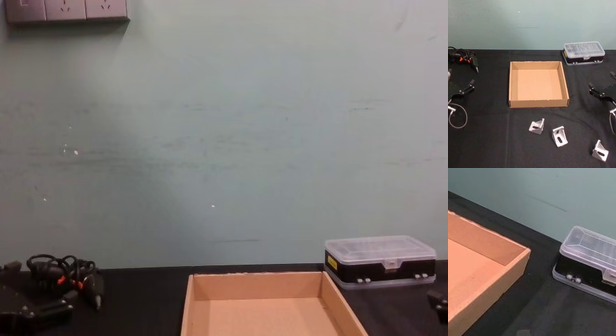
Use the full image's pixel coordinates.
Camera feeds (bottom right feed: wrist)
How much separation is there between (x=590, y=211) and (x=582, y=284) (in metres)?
0.380

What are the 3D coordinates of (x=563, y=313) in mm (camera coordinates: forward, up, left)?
(327, -73, -38)

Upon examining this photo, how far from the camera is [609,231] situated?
704 mm

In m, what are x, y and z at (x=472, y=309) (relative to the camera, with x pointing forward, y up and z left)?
(0.260, -0.052, 0.053)

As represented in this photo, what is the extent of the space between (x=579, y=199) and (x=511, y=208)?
206mm

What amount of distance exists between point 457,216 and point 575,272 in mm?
172

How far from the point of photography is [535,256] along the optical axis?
41.6cm

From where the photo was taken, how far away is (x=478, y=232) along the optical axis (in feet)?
1.222

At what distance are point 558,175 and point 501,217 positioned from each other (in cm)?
28.0

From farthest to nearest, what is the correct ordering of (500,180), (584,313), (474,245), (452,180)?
(452,180), (500,180), (474,245), (584,313)

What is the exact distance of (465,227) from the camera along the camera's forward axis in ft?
1.240

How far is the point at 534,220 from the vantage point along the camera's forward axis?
790 millimetres

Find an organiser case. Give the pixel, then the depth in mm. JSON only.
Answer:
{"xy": [615, 271], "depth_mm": 342}

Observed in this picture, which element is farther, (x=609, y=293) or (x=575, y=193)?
(x=575, y=193)

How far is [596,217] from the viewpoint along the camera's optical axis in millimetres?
703

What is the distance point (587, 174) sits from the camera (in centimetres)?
67.1

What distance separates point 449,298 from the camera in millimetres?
302

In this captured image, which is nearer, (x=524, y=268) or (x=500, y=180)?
(x=524, y=268)
